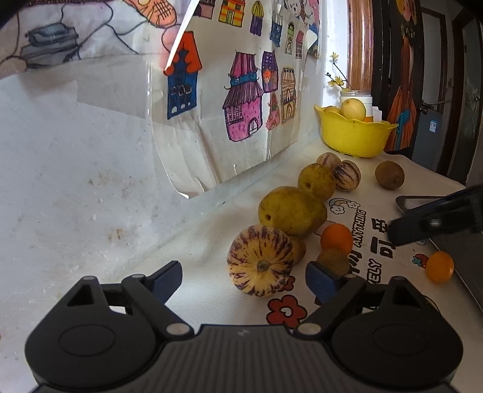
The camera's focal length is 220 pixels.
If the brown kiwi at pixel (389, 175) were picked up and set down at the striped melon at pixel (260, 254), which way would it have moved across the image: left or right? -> left
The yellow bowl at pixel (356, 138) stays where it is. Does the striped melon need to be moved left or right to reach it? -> right
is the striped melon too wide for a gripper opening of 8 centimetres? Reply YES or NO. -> NO
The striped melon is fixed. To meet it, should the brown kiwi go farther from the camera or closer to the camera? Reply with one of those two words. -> closer
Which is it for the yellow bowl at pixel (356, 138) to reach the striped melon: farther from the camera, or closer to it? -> closer
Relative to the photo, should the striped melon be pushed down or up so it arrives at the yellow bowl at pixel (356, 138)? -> up
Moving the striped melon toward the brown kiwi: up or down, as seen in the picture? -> up
